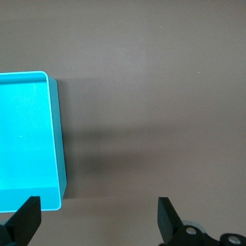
Prompt: How far back from the lens is the bin near (57,133)? Roughly is fine. Spell it out.
Response: forty-seven centimetres

Prompt: Please determine how far apart the surface at (41,142) and the bin near (57,133) are. Roughly is fine. Spell it out.
Response: nine centimetres

Prompt: What's the depth to the surface at (103,201)? Roughly is fine. Spell it out.
Response: fifty-seven centimetres

